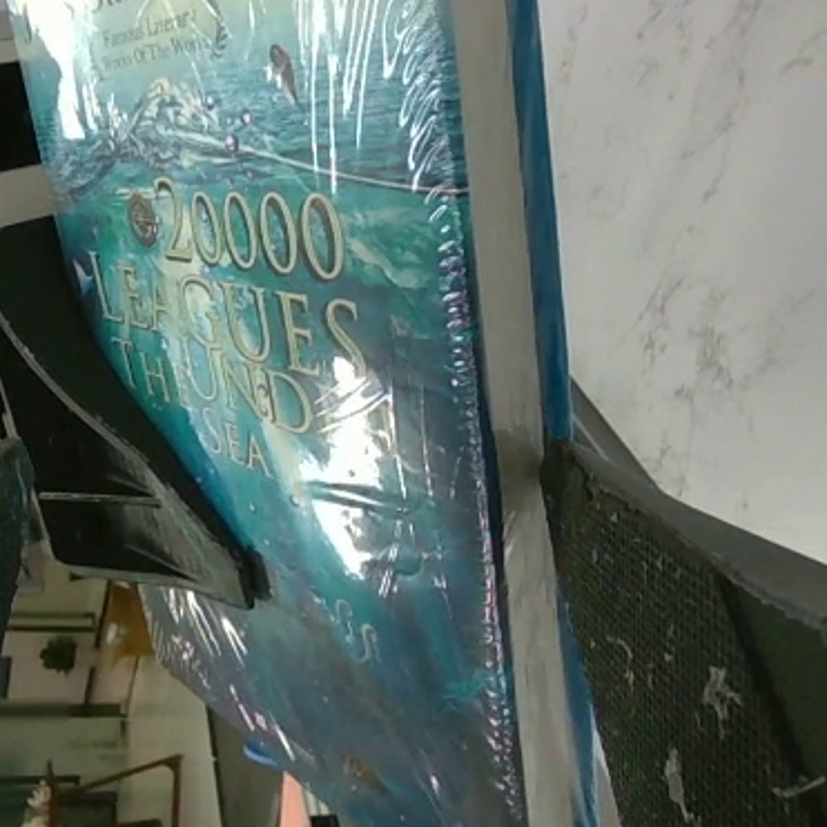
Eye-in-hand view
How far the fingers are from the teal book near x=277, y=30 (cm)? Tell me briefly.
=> 7.0 cm in a straight line.
